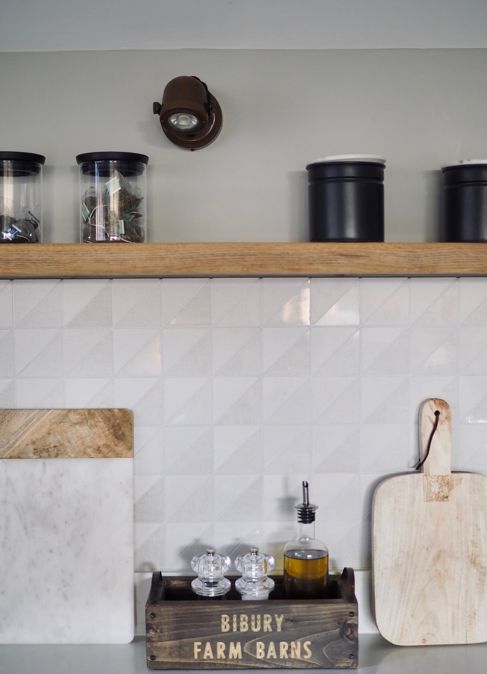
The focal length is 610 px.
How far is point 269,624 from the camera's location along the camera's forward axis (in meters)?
1.15

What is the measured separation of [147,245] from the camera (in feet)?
3.43

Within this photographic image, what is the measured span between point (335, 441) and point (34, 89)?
3.24ft

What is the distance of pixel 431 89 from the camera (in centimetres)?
130

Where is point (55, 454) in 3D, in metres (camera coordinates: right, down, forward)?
(-0.40, 0.25, 1.31)

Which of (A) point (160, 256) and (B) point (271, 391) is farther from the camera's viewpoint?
(B) point (271, 391)

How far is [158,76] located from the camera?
4.26ft

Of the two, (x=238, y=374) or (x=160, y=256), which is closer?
(x=160, y=256)

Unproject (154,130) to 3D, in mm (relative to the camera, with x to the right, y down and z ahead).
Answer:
(-189, -436, 1301)

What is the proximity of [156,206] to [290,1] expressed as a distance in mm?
474

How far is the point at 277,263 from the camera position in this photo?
3.44ft

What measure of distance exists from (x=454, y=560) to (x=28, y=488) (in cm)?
91

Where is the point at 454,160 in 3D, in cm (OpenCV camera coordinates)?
(43, -36, 126)

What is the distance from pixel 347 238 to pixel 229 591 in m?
0.76

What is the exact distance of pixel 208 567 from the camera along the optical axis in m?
1.22

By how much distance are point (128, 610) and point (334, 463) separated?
21.2 inches

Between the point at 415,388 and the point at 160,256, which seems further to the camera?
the point at 415,388

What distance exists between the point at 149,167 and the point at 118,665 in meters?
1.01

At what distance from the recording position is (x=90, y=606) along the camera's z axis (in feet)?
4.26

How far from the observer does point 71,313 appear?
1.31 metres

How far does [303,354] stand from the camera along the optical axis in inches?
52.1
